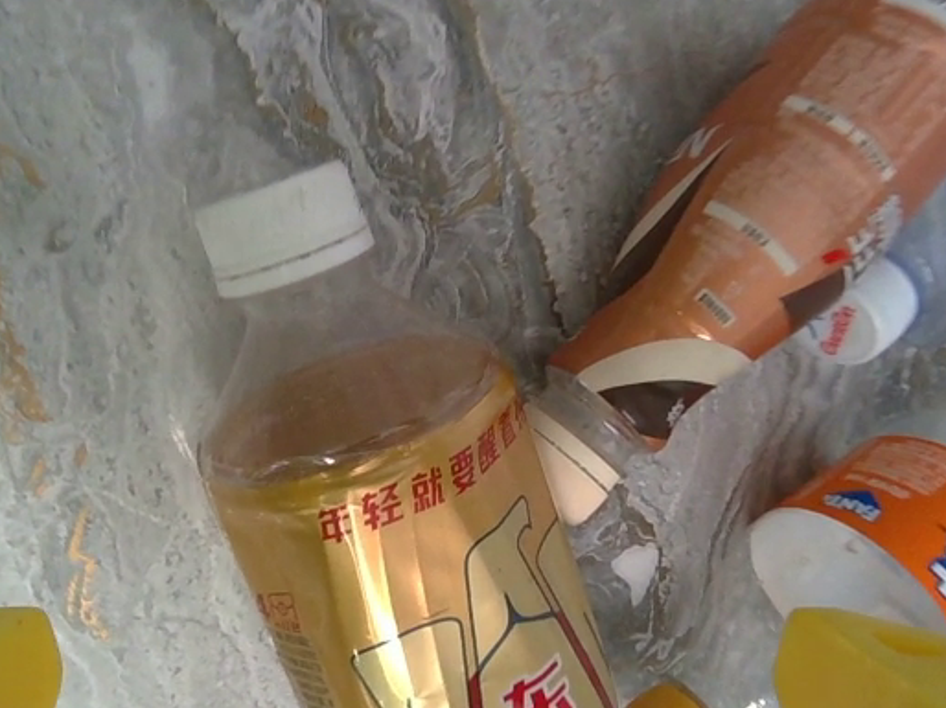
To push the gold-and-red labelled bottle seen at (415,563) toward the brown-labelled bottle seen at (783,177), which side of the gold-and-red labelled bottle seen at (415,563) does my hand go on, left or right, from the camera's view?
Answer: Left
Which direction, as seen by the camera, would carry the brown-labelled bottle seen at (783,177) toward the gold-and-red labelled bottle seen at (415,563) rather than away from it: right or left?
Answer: Left
